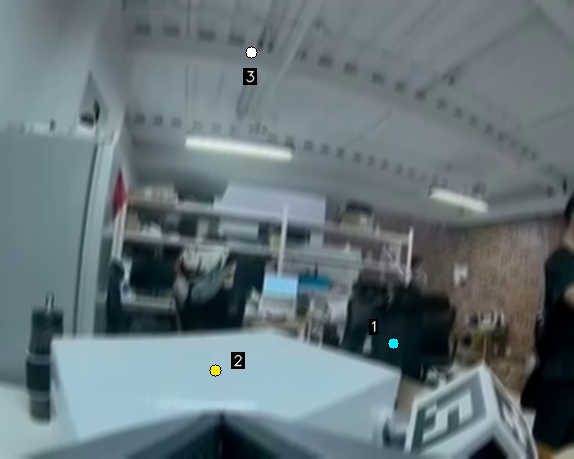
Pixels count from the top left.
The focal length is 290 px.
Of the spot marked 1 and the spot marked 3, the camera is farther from the spot marked 3.
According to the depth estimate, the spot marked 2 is 1.1 feet from the camera.
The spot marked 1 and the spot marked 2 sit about 5.4 feet from each other.
